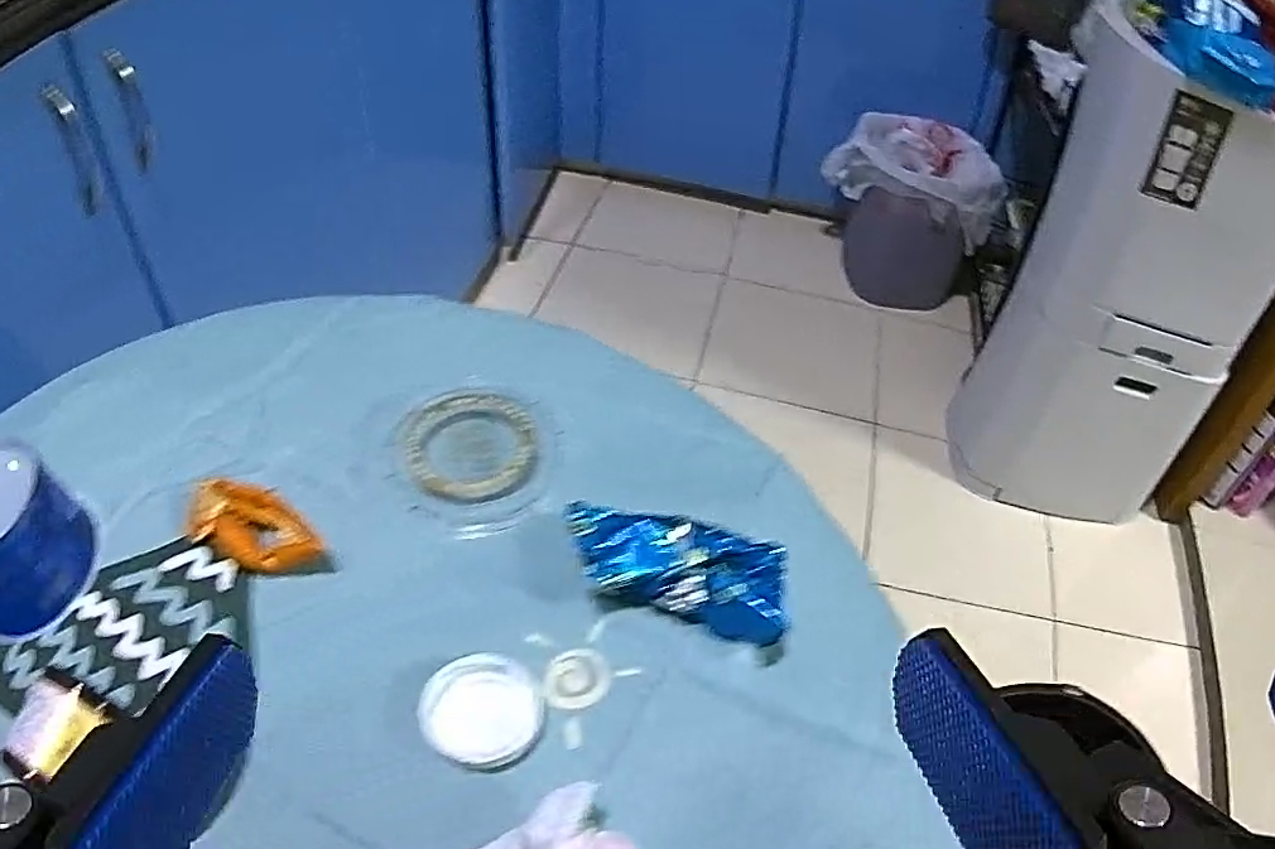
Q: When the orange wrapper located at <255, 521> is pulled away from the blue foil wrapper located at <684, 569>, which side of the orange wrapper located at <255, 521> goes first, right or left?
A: Left
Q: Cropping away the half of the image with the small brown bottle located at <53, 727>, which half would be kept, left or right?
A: Right
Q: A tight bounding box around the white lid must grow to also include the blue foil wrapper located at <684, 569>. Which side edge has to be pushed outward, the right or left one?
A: Right
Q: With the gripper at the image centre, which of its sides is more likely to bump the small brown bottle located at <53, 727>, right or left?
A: Left
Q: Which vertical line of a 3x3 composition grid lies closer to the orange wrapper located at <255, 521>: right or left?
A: Left
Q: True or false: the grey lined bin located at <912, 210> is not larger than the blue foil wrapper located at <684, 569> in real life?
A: False
